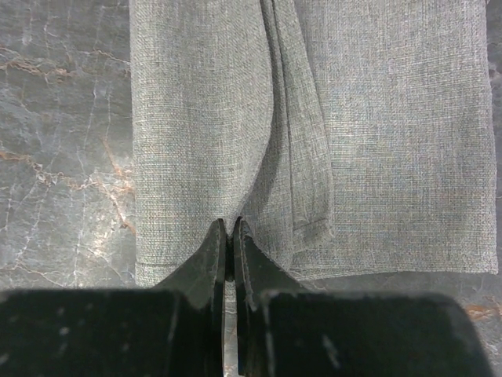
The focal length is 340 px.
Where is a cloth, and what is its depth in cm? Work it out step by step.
Position in the image: (314, 129)
Opposite edges: (133, 143), (493, 135)
Apparent size = sqrt((493 - 133)^2 + (143 - 135)^2) = 360 px
Real size ≈ 17.2 cm
Depth = focal length * real size / apparent size = 340 * 17.2 / 360 = 16.2 cm
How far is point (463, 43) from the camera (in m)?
0.163
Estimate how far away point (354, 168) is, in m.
0.166
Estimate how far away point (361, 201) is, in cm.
16.6
